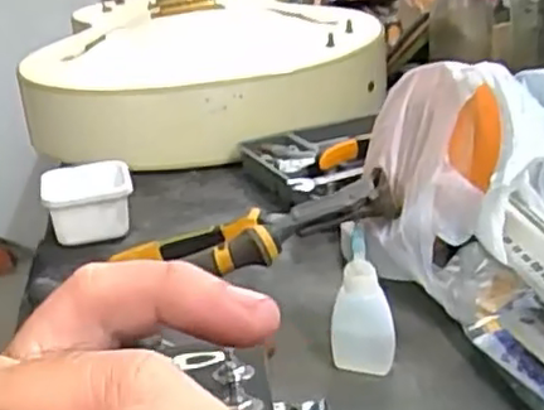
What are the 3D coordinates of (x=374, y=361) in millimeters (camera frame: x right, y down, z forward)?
(55, 86, 452)

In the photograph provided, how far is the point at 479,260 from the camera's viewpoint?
472 mm

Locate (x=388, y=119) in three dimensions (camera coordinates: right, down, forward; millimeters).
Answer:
(79, -60, 557)

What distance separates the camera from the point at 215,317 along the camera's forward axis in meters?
0.176

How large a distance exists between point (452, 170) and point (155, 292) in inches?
12.99

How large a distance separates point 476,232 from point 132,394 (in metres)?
0.358

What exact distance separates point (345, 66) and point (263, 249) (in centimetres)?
32.5

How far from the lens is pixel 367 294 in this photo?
0.442 meters

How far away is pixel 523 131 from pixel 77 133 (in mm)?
490

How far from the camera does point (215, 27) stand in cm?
92.9

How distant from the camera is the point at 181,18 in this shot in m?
0.961

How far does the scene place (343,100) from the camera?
80.5cm

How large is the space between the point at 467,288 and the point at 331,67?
35.4 cm

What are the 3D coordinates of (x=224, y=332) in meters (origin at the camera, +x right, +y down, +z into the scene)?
(-0.011, 0.028, 0.177)

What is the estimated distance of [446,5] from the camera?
87.8 cm

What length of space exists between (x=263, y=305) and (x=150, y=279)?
27 millimetres

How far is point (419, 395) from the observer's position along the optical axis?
442 millimetres

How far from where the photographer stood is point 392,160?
537mm
